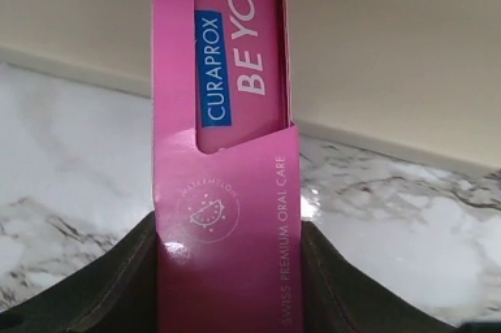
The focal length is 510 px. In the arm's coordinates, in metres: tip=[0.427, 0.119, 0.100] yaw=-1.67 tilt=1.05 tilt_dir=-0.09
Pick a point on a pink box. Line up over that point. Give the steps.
Pink box: pixel (227, 184)
Where the gripper would land: (236, 231)
Offset right in the picture ≈ 0.000 m
Offset up in the picture ≈ 0.010 m
Picture right, in the arm's axes = (cos(yaw), sin(yaw)) = (cos(-1.67), sin(-1.67)) = (-0.099, -0.995)
Picture up, in the arm's axes = (-sin(yaw), cos(yaw)) = (0.995, -0.099)
Move = offset right × picture right + offset up × picture up = 0.000 × (-0.099, -0.995) + 0.010 × (0.995, -0.099) = (0.010, -0.001) m
New position = tip + move = (0.427, 0.119) + (0.010, -0.001) = (0.437, 0.118) m
Distance to move = √(0.010² + (-0.001)²) = 0.010 m
Lined up already (within 0.02 m)? 0.010 < 0.02, so yes
